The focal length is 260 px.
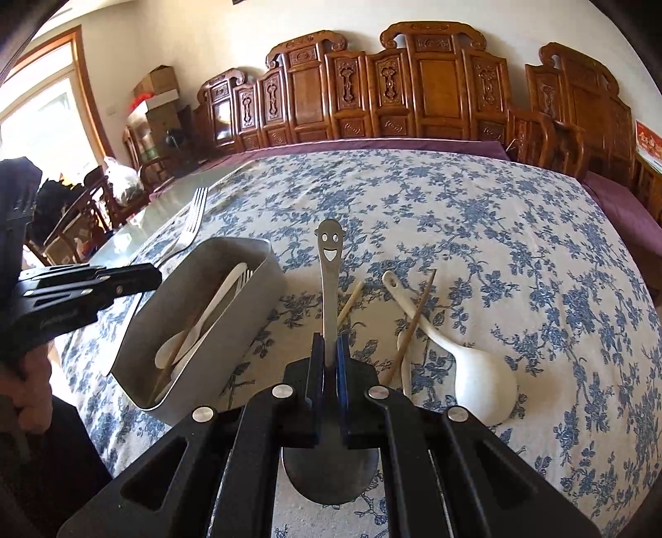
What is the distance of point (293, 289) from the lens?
0.922 feet

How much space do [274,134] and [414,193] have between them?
4.301 ft

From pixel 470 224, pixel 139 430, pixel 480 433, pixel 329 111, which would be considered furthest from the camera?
pixel 329 111

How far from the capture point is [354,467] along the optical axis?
0.088 metres

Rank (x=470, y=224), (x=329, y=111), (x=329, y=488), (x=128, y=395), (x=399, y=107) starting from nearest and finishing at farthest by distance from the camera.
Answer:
(x=329, y=488) → (x=128, y=395) → (x=470, y=224) → (x=399, y=107) → (x=329, y=111)

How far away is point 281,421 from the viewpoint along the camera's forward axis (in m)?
0.070

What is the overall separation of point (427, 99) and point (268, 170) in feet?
2.905

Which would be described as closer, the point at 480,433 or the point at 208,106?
the point at 480,433

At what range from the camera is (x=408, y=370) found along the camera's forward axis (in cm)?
18.8

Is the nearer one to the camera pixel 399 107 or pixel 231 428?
pixel 231 428

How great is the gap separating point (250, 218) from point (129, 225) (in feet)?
1.972

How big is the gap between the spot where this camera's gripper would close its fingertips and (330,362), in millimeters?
22

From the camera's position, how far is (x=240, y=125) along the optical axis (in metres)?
1.418

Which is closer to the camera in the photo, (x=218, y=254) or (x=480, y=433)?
(x=480, y=433)

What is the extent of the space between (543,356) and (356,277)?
21.1cm

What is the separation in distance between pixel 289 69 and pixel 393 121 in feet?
2.284

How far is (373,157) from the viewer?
1.811ft

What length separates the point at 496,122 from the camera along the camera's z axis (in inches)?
31.94

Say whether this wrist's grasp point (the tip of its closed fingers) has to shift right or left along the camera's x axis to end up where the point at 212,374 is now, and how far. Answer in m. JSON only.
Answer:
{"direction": "left", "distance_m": 0.101}

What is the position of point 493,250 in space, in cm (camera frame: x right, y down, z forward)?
(20.0, -3.6, 26.3)

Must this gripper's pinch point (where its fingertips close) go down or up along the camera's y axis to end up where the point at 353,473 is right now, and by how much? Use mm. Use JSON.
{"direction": "down", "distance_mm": 47}

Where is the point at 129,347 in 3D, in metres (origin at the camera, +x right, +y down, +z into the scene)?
(-0.219, 0.074, 0.208)

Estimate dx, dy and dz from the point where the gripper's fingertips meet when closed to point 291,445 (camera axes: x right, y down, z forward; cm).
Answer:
(-1.3, 1.5, -6.3)

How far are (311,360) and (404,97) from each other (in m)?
1.300

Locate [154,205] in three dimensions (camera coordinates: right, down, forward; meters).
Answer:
(-0.626, -0.265, 0.729)

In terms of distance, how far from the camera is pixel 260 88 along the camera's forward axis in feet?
4.010

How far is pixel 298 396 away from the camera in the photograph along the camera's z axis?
79mm
